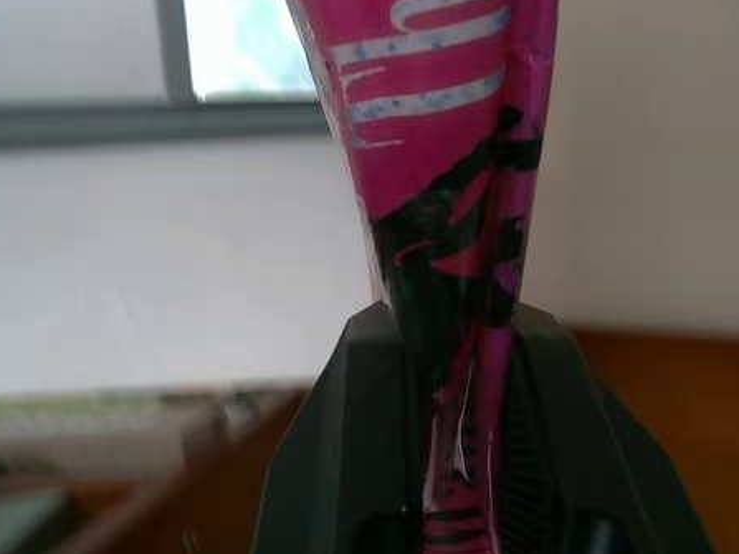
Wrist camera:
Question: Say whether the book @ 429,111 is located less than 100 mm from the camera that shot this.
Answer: yes

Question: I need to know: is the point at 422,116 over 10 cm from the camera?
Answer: no

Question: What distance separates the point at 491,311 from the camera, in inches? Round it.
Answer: 3 in from the camera.

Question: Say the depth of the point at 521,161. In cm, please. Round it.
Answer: About 7 cm from the camera.

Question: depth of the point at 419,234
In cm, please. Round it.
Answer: Looks like 7 cm.

